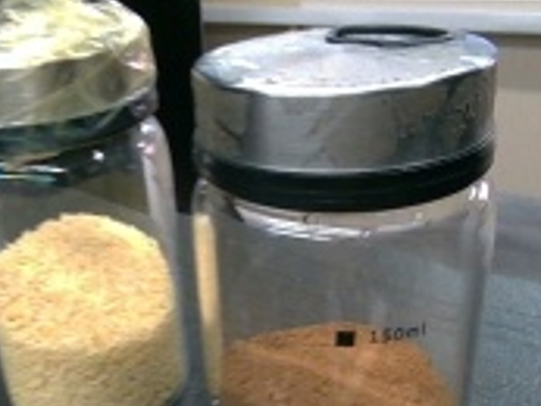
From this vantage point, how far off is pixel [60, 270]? It's 16 centimetres away.
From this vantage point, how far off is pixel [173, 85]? It's 137 centimetres away.
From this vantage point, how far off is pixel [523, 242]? It's 211 centimetres away.
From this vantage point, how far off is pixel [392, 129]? It's 11 centimetres away.
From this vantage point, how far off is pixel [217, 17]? It's 179 centimetres away.
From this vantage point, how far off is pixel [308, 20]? It's 167 centimetres away.
